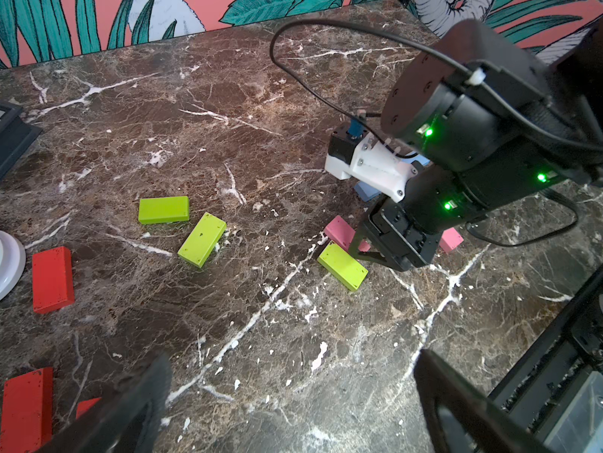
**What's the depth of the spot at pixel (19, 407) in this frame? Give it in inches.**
Approximately 8.5 inches.

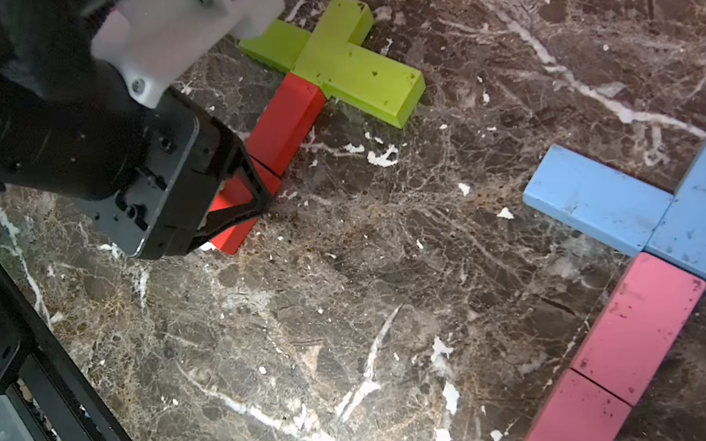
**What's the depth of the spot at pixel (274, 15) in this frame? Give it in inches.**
Approximately 8.4 inches.

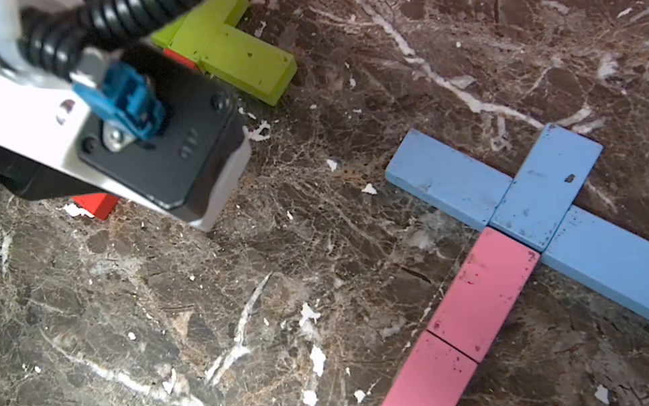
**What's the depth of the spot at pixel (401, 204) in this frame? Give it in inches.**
Approximately 11.0 inches.

